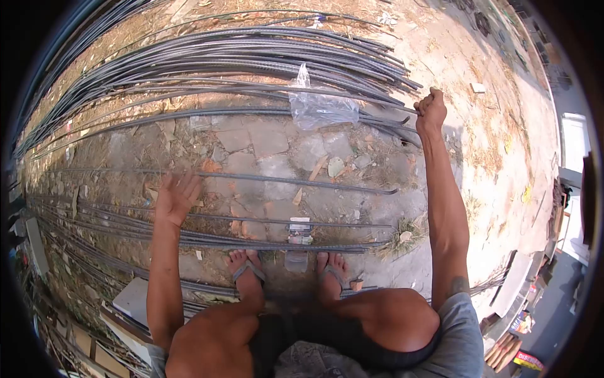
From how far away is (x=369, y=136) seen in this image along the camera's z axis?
538 millimetres

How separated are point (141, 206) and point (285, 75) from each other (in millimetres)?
641

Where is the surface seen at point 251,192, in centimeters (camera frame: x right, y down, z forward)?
(-13.9, -2.0, 54.2)

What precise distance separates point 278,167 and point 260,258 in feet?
0.92

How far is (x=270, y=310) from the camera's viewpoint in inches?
23.88

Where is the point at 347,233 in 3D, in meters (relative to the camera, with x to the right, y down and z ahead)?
(0.149, 0.107, 0.597)

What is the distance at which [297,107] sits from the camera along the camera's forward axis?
464 mm

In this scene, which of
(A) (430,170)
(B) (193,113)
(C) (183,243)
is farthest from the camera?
(C) (183,243)

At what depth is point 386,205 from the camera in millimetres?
594

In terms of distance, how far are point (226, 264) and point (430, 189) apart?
0.61 meters

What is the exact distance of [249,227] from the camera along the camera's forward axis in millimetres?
553

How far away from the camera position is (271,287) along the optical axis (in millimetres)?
607

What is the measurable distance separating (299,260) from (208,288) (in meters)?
0.34

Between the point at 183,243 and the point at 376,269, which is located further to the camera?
the point at 376,269

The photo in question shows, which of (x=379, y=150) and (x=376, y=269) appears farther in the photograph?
(x=376, y=269)

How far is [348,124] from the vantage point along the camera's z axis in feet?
1.76

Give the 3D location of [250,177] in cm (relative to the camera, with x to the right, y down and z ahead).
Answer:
(-14.0, -6.3, 53.3)

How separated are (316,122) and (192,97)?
1.319ft

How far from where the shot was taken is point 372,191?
1.894 feet

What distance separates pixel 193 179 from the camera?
428 mm

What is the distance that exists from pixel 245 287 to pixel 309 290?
228mm

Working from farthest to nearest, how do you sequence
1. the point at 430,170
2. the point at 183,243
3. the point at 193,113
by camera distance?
the point at 183,243, the point at 193,113, the point at 430,170
